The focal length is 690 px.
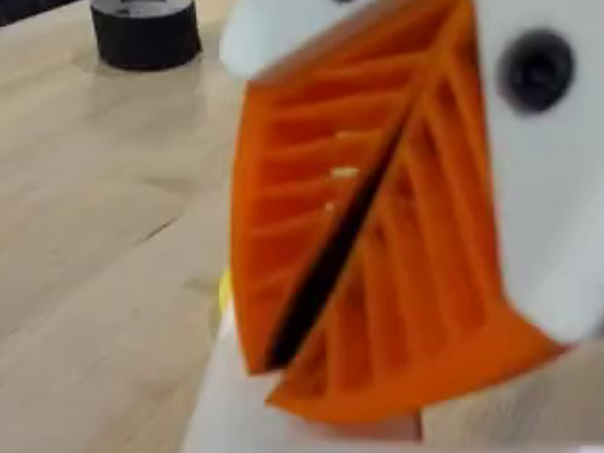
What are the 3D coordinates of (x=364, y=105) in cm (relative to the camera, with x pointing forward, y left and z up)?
(13.4, -1.2, 2.4)

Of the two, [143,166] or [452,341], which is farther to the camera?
[143,166]

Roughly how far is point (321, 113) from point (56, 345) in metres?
0.273

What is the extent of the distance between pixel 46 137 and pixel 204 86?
0.430ft

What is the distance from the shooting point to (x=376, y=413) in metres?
0.125

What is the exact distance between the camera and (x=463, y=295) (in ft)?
0.382

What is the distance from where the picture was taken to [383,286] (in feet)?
0.422

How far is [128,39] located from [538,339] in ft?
1.791

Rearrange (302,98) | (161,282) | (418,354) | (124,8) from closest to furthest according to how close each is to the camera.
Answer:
(418,354) < (302,98) < (161,282) < (124,8)

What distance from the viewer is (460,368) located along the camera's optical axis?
114 millimetres

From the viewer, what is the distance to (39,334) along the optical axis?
0.377m

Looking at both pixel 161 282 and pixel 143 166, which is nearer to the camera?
pixel 161 282

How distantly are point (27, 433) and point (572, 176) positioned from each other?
11.85 inches

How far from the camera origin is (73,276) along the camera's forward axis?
0.409 metres

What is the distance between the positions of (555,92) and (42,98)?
1.750 ft

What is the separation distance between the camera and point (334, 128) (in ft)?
0.464

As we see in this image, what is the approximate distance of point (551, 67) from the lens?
0.098 metres

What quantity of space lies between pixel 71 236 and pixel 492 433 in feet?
0.877

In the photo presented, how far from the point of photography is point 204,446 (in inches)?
4.55

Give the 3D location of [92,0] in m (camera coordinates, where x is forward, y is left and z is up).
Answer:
(0.604, 0.171, 0.188)

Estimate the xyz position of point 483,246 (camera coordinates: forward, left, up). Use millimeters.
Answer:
(110, -30, -3)

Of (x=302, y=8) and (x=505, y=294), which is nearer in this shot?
(x=505, y=294)

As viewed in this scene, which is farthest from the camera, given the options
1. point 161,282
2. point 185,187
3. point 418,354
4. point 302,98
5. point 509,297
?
point 185,187
